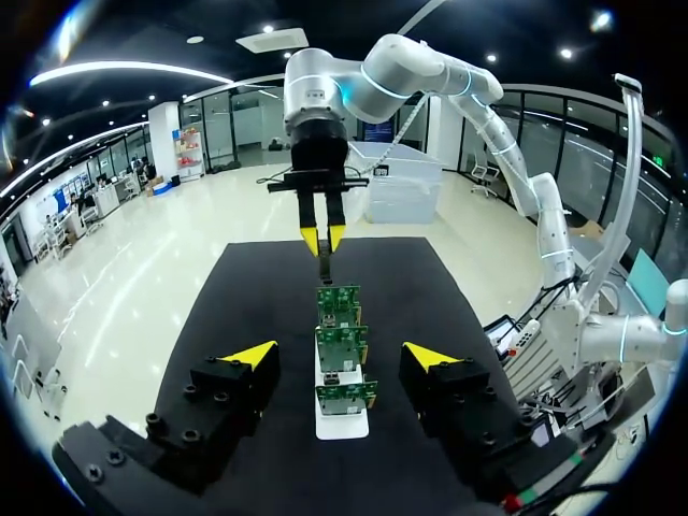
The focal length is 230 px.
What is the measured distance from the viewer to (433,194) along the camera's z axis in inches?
93.26

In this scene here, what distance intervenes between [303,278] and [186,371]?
36.8 cm

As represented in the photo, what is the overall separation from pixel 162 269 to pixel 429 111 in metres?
6.15

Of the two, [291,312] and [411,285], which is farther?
[411,285]

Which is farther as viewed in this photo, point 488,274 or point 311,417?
point 488,274

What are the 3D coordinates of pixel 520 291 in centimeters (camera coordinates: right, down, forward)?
(164.1, 28.4, 165.0)

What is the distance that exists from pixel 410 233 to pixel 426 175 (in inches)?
26.63

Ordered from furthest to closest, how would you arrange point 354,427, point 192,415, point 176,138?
point 176,138, point 354,427, point 192,415

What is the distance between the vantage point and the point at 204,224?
2582mm

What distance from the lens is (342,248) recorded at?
70.3 centimetres

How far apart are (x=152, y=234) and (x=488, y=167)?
6.39 meters

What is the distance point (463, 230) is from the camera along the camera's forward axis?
2.57 metres

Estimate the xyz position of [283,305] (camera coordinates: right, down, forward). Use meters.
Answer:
(-0.144, 0.101, 0.498)

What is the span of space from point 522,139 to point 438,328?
476.0 cm

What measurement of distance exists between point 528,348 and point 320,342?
713 millimetres

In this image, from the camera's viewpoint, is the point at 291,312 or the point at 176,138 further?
the point at 176,138

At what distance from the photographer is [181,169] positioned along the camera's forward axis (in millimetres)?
4331

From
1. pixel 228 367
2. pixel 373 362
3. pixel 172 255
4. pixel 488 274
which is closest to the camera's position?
pixel 228 367

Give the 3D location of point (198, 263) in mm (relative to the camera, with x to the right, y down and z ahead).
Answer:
(-1464, 22, 1901)

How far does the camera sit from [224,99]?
4.03 metres

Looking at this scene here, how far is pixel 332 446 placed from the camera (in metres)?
0.26

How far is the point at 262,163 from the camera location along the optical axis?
5092 mm

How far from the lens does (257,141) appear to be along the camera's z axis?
4822 millimetres
